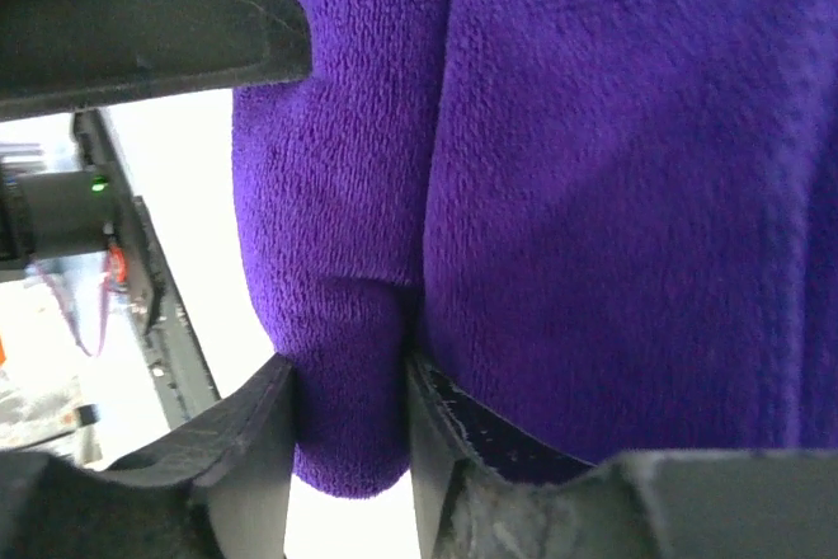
Prompt: From the wrist camera, does the purple towel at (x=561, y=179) show up left or right of the gripper?
Response: Right

Prompt: Work out how far the purple towel is from the camera's viewpoint.
Response: 4.1 inches

